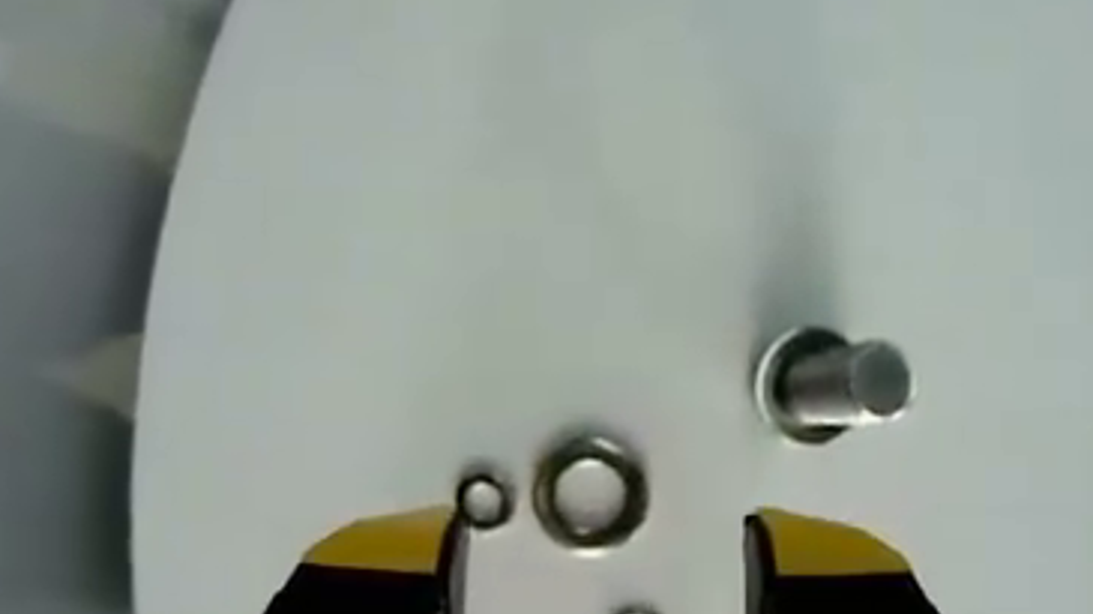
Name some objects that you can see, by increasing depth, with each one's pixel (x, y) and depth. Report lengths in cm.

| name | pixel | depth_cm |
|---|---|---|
| metal ring | [786, 348] | 18.0 |
| metal ring | [483, 498] | 18.5 |
| metal ring | [555, 465] | 18.5 |

